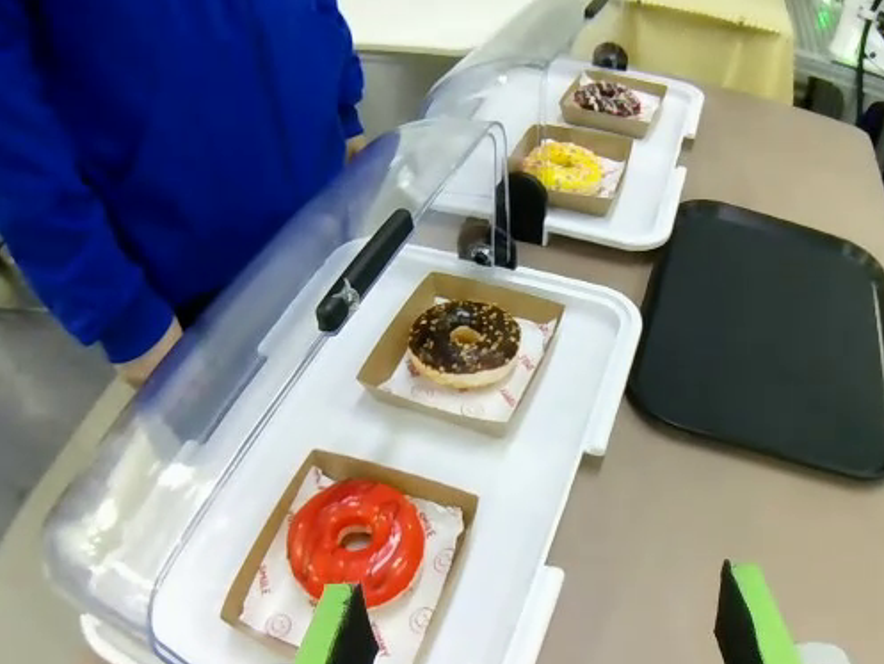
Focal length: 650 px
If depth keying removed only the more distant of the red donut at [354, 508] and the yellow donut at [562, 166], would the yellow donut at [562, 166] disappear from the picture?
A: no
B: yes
B
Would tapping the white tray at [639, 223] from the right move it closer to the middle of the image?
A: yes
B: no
A
